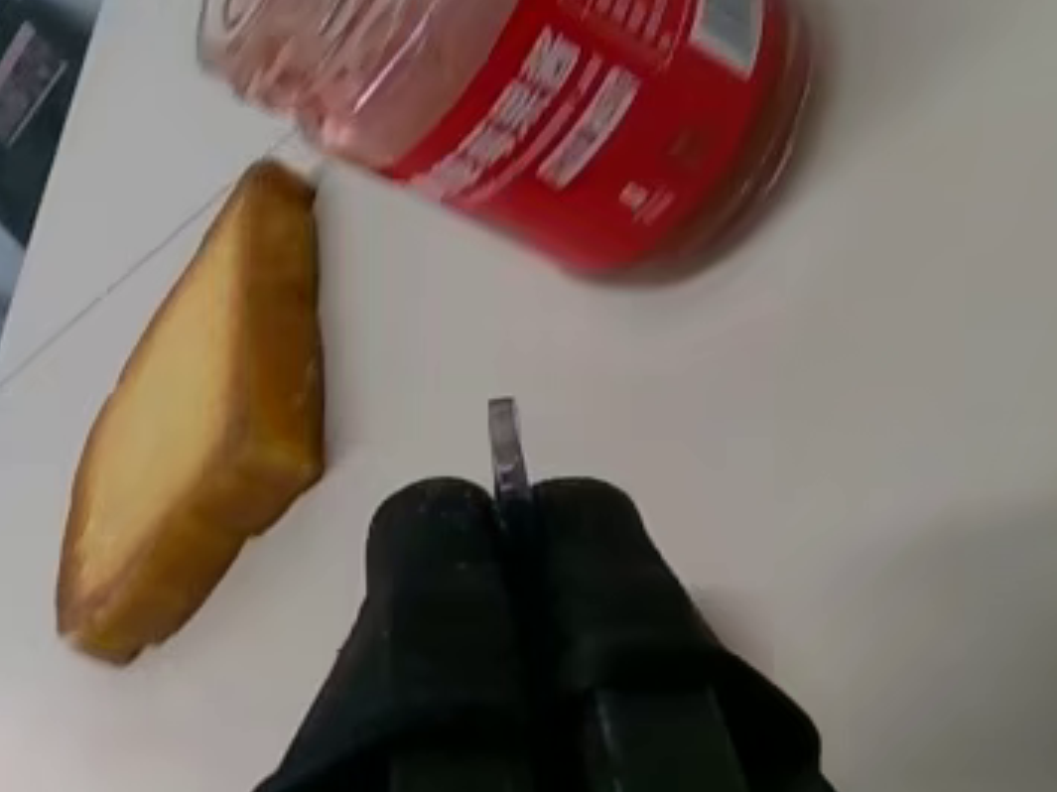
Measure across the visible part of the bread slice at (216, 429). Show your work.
Real size ≈ 12.9 cm
Endpoints: (86, 647), (317, 261)
Size in the image = sqrt((317 - 86)^2 + (647 - 261)^2) = 450 px
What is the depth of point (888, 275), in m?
0.156
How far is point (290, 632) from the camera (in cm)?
27.0
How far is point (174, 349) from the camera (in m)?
0.346
